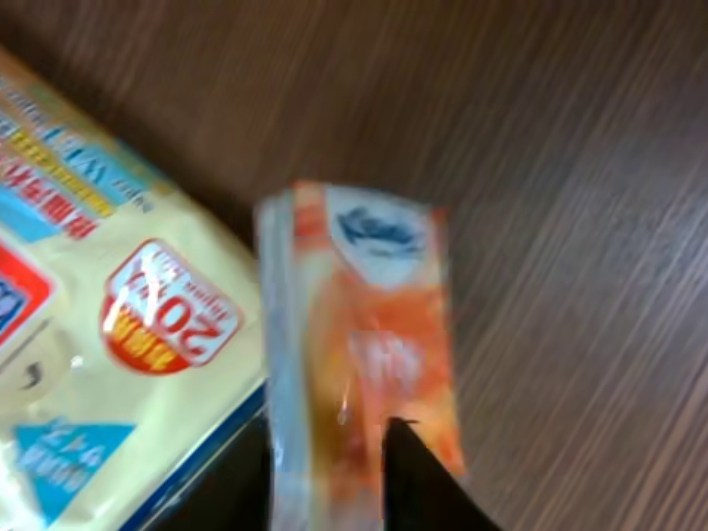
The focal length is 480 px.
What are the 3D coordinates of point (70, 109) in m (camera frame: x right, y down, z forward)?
(-0.089, -0.049, 0.145)

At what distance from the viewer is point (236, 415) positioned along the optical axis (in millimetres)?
149

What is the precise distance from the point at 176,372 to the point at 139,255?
3.7cm

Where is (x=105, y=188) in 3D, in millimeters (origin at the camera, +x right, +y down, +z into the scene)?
(-75, -23, 140)

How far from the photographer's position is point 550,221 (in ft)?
0.555

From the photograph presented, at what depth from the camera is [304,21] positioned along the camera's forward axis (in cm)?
15.8

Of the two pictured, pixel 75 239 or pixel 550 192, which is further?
pixel 550 192

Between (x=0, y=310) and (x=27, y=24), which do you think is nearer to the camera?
(x=0, y=310)

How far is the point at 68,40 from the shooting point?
0.153 meters

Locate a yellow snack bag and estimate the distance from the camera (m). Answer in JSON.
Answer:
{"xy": [9, 325], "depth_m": 0.127}

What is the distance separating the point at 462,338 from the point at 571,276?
4.4cm

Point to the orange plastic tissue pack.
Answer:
[369, 325]

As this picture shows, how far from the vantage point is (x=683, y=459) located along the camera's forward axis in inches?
7.08

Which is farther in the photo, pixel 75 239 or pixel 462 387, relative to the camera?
pixel 462 387

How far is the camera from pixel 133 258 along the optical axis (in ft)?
0.456

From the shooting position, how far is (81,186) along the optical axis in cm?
13.7

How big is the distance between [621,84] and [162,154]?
6.20 inches

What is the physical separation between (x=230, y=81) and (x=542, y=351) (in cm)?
14.3

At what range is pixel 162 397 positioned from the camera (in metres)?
0.142
